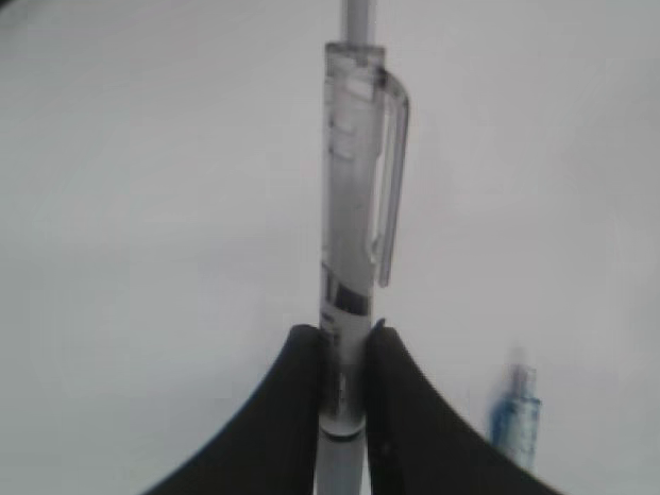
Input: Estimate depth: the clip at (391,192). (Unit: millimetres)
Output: 212 millimetres
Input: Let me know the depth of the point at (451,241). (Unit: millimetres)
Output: 213 millimetres
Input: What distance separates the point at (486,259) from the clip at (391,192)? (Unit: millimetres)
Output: 47 millimetres
